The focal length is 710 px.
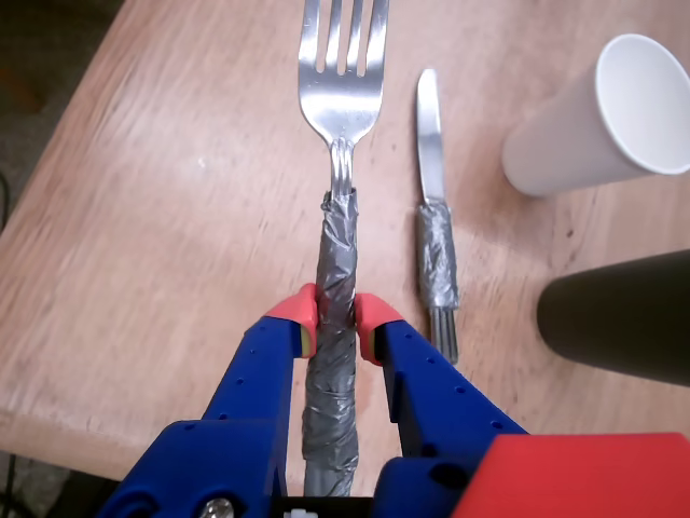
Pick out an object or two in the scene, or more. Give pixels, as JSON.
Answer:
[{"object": "fork", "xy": [344, 97]}]

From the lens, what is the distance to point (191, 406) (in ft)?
1.006

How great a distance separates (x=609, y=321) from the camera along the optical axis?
1.021 feet

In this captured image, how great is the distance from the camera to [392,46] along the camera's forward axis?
1.216 feet

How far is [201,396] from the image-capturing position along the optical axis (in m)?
0.309

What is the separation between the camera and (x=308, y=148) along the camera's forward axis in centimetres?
34.9

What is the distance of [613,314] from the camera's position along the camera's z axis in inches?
12.14
